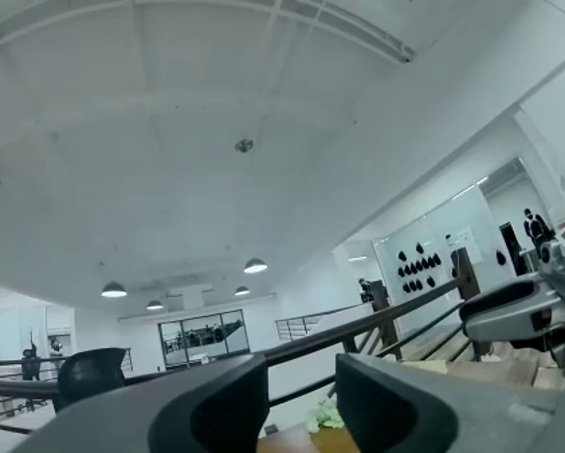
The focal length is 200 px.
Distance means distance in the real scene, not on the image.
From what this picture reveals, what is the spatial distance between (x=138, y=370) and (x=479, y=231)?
8636 millimetres

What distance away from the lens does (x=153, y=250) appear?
165.42 inches

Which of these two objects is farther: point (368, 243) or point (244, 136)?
point (368, 243)

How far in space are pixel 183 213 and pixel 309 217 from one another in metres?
2.44

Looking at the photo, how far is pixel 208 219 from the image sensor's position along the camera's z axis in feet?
13.20

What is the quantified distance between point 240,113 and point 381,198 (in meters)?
2.14

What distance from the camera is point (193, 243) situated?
4498 millimetres

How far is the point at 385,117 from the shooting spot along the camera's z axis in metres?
2.38

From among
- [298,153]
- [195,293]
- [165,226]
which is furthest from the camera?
[195,293]

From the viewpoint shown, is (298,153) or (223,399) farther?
(298,153)

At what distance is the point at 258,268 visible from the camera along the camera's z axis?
4.19m

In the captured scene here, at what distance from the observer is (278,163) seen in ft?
11.01

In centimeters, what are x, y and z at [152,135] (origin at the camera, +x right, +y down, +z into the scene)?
(-168.5, -121.7, 235.3)

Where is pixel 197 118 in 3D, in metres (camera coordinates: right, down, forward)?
(-1.076, -1.380, 2.401)

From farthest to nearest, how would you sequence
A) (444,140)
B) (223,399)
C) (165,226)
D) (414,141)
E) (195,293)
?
(195,293), (165,226), (414,141), (444,140), (223,399)

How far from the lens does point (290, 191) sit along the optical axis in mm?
3992

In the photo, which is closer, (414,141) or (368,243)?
(414,141)

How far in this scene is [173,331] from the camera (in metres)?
5.13

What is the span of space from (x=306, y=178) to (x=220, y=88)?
213.5 cm

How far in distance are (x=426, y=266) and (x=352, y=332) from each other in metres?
3.84

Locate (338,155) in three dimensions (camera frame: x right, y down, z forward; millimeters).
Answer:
(914, -1198, 3237)

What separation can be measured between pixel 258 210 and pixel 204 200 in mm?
1098

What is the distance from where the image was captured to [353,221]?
3.01 m
